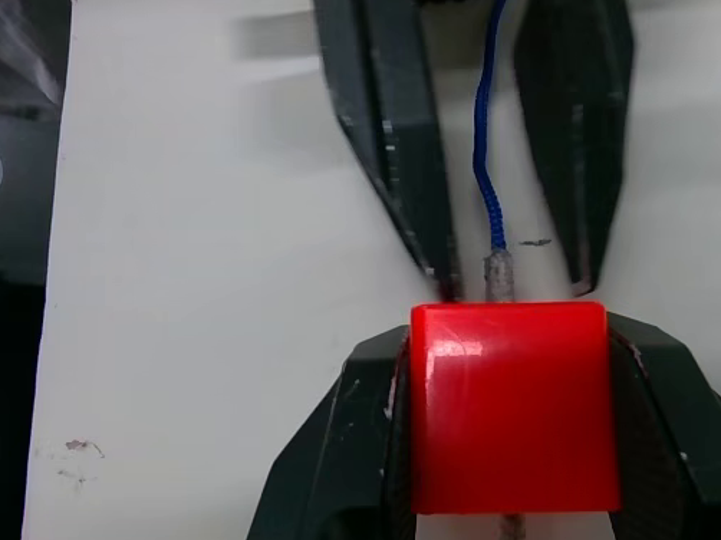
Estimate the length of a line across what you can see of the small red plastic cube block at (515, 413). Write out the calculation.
Actual span ~ 2.9 cm
Edges: (513, 304), (517, 513)
Apparent span = sqrt((517 - 513)**2 + (513 - 304)**2) = 209 px
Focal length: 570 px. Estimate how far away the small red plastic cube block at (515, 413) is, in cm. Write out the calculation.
Distance from the camera = focal length * actual span / apparent span = 570 * 2.9 / 209 = 7.9 cm
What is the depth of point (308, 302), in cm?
11.5
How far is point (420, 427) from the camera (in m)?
0.08
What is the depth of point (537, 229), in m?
0.12
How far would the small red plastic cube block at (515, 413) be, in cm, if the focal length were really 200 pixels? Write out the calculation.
Distance from the camera = focal length * actual span / apparent span = 200 * 2.9 / 209 = 2.8 cm
